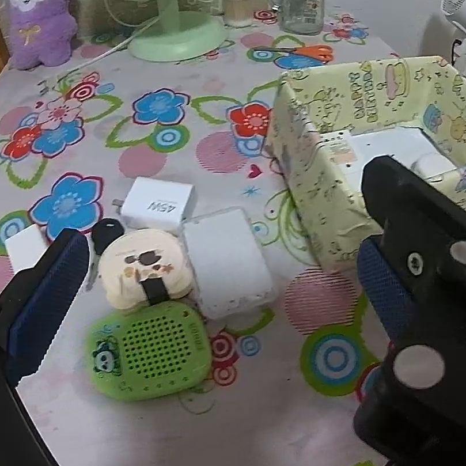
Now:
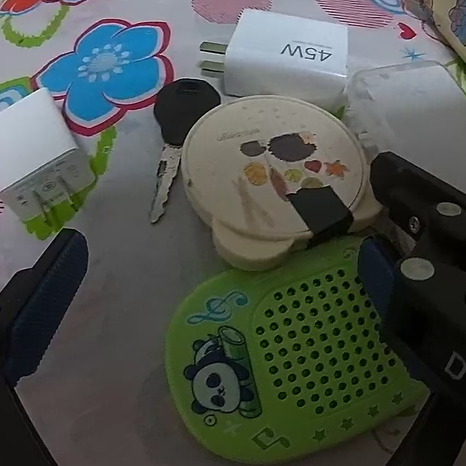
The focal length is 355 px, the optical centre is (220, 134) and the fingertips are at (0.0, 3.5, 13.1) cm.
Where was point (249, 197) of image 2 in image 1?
[123, 283]
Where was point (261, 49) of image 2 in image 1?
[138, 206]
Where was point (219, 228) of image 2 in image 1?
[109, 295]
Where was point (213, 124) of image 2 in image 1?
[115, 248]
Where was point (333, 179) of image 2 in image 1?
[164, 274]
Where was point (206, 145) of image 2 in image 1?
[109, 258]
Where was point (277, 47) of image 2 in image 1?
[146, 205]
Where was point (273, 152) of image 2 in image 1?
[139, 260]
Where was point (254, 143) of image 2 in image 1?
[131, 257]
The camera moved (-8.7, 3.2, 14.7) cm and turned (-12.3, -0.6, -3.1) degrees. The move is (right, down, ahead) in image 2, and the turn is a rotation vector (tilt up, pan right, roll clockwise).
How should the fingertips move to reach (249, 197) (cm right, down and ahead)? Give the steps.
Match in image 1: (123, 283)
Lens distortion: too large to triangulate
Estimated depth ≈ 12.3 cm
Right of the camera = (x − centre x) × depth ÷ focal length = (249 − 220) × 12.3 ÷ 355 = 1.0 cm
Down from the camera = (y − centre y) × depth ÷ focal length = (197 − 134) × 12.3 ÷ 355 = 2.2 cm
From the fingertips = (right, down, depth) − fingertips = (1.0, 2.2, 12.3) − (0.0, 3.5, 13.1) = (1.0, -1.3, -0.8) cm
Between the fingers? maybe
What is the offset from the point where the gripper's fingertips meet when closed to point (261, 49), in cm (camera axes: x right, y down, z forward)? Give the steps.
Match in image 1: (138, 206)
Lens distortion: small
Corrected for the turn = (138, 206) rotated by (12.3, 0.6, 3.1) degrees = (142, 124)
Disparity in x = 142 − 261 = -119 px
Pixels from centre = 142 − 220 = -78 px
Depth = (focal length × move right − pixels from centre × move ahead) ÷ disparity = (355 × (-8.7) − (-78) × 14.7) ÷ (-119) = (-3088.5 − (-1146.6)) ÷ (-119) = -1941.9 ÷ (-119) = 16.3 cm
Right of the camera = (x − centre x) × depth ÷ focal length = (261 − 220) × 16.3 ÷ 355 = 1.9 cm
Down from the camera = (y − centre y) × depth ÷ focal length = (49 − 134) × 16.3 ÷ 355 = -3.9 cm
From the fingertips = (right, down, depth) − fingertips = (1.9, -3.9, 16.3) − (0.0, 3.5, 13.1) = (1.9, -7.4, 3.2) cm
Between the fingers? no
